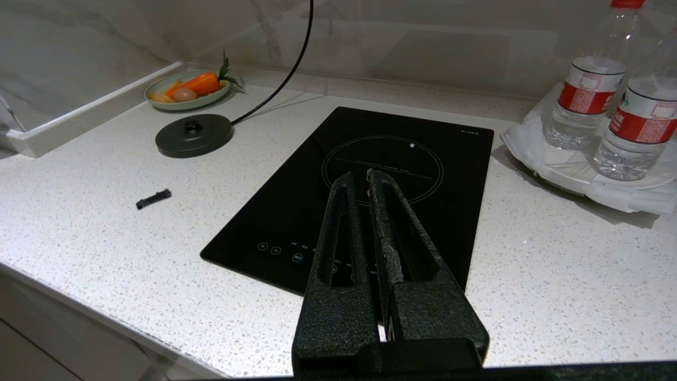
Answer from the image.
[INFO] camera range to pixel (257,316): 0.36 metres
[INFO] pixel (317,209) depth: 0.47 metres
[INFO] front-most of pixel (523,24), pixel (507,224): pixel (507,224)
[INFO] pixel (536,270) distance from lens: 0.38 metres
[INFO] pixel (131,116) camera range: 0.74 metres
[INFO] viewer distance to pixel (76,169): 0.60 metres
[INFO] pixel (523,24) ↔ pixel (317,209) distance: 0.45 metres
